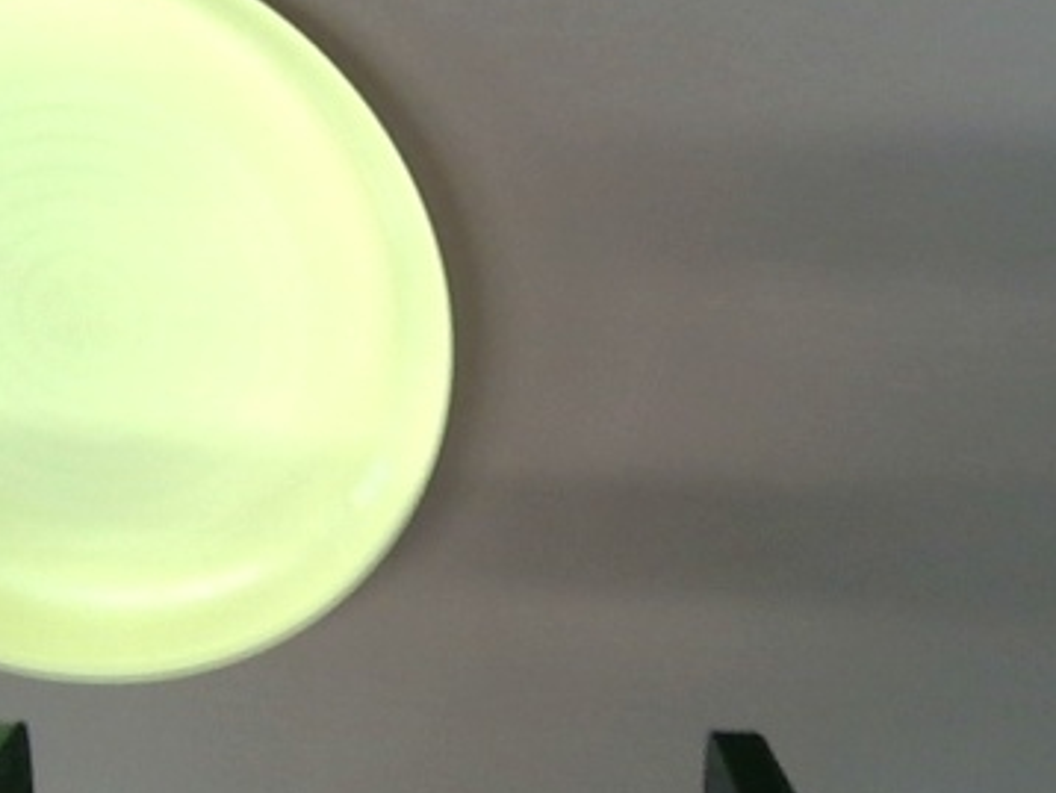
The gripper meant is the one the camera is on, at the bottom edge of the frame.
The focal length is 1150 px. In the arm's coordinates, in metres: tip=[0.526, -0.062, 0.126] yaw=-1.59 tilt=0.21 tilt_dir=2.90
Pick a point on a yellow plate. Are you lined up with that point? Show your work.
Yellow plate: pixel (51, 293)
Where the gripper would land: (427, 443)
Gap right in the picture ≈ -0.091 m
Gap up in the picture ≈ 0.033 m
Picture right, in the arm's axes = (cos(yaw), sin(yaw)) = (cos(-1.59), sin(-1.59)) = (-0.019, -1.000)
Picture up, in the arm's axes = (-sin(yaw), cos(yaw)) = (1.000, -0.019)
Move = gap right × picture right + gap up × picture up = -0.091 × (-0.019, -1.000) + 0.033 × (1.000, -0.019) = (0.035, 0.090) m
New position = tip + move = (0.526, -0.062) + (0.035, 0.090) = (0.561, 0.028) m
Distance to move = √(0.035² + 0.090²) = 0.097 m
Lined up (within 0.02 m)? 0.097 ≥ 0.02, so no
